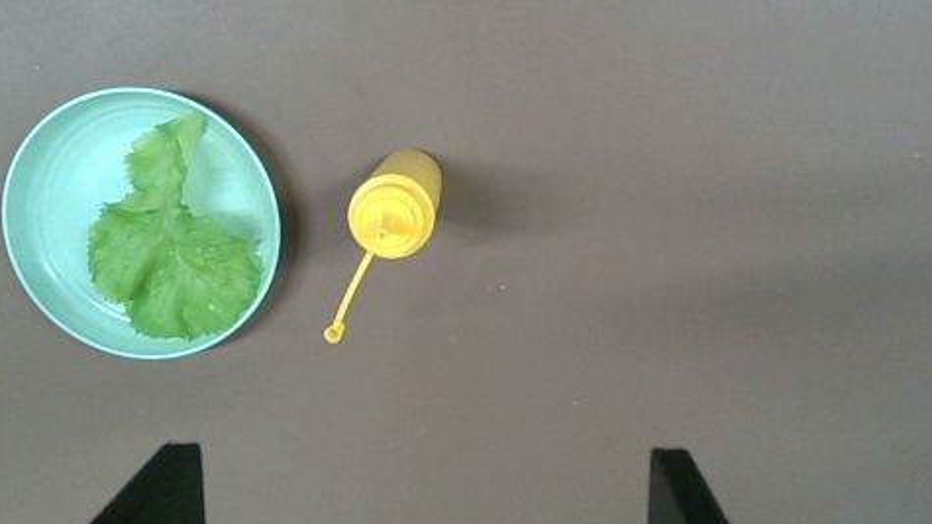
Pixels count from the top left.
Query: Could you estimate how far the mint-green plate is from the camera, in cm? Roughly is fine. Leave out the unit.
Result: 55
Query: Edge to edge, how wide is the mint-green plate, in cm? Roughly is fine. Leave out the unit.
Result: 20
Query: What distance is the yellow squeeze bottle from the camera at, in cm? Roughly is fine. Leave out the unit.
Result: 41
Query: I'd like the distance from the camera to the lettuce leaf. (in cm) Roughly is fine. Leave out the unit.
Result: 56
